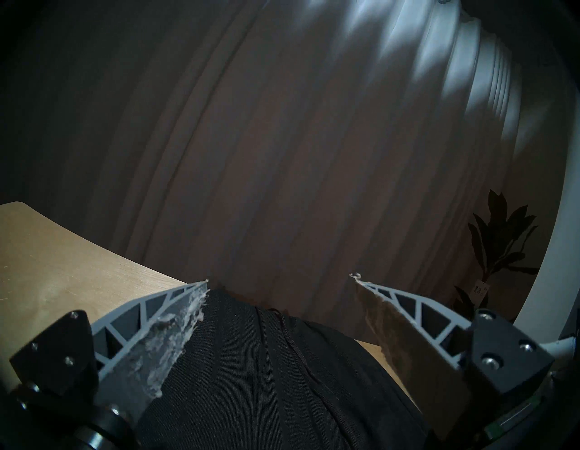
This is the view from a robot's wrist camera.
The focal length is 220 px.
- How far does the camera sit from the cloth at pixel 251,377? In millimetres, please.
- Roughly 277 millimetres
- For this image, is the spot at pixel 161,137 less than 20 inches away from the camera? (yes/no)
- No
